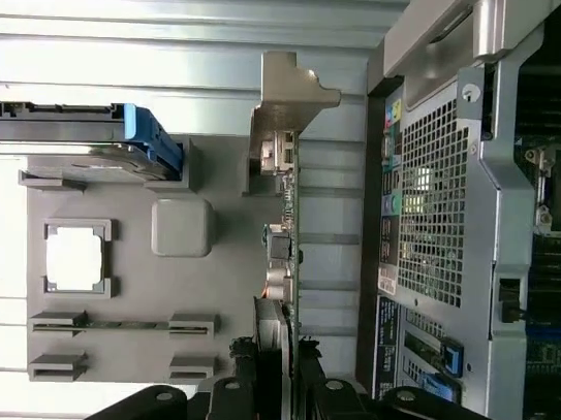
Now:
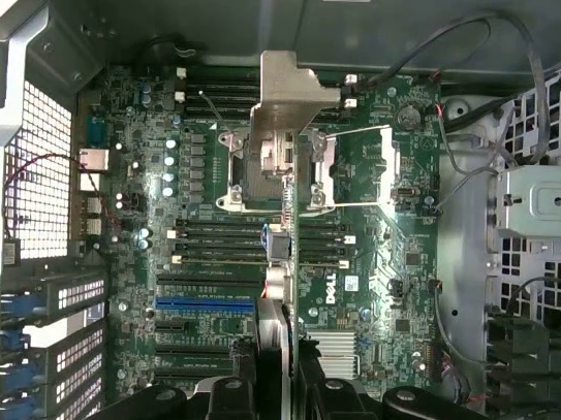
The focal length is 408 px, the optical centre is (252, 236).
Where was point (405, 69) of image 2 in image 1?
out of view
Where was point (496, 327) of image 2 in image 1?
out of view
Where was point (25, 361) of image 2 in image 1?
hidden
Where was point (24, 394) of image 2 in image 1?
out of view
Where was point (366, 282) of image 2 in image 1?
out of view
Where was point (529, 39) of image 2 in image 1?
out of view
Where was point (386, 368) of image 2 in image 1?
out of view
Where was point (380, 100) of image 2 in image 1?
out of view
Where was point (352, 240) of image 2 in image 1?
out of view
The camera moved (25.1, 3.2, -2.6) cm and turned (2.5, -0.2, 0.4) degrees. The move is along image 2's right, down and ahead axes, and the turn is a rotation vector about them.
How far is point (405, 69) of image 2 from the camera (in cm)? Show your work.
In image 1: out of view, so can't triangulate
Depth by eye: about 35.2 cm
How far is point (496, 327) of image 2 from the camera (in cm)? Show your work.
In image 1: out of view, so can't triangulate
Depth by eye: about 30.4 cm
